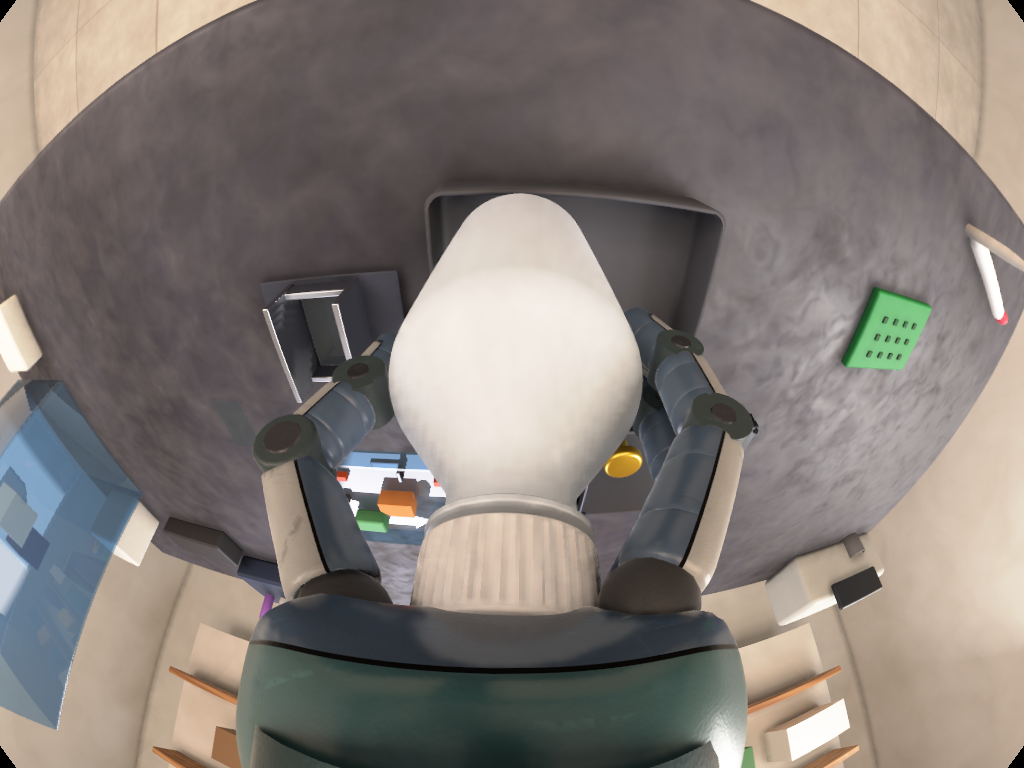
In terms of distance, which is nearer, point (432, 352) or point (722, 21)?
point (432, 352)

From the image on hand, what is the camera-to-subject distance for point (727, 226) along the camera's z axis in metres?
0.229

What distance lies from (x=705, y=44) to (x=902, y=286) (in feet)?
1.088

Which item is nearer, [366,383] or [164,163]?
[366,383]

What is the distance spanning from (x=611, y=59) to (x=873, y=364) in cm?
41.5

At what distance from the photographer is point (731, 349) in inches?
11.70

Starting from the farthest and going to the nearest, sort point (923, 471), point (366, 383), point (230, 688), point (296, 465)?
point (230, 688)
point (923, 471)
point (366, 383)
point (296, 465)

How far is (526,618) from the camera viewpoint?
4.2 centimetres

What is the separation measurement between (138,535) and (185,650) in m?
2.082

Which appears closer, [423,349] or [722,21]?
[423,349]

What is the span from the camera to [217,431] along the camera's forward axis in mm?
360

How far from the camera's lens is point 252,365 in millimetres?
301

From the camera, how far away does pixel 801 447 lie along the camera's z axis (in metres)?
0.392

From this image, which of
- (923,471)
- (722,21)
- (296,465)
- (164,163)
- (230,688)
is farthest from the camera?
(230,688)

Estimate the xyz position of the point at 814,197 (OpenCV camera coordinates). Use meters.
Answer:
(0.238, -0.147, 0.205)

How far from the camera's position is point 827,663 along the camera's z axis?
132.5cm

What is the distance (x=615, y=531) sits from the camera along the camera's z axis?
48.6 cm

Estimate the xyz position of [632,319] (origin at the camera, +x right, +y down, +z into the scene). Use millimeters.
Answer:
(35, -19, 105)

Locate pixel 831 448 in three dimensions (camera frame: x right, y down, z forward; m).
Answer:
(0.457, 0.092, 0.400)

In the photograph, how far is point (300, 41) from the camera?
142mm

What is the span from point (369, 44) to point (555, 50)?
0.113m

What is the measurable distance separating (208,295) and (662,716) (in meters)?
0.379

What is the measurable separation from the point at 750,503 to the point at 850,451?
0.190 meters
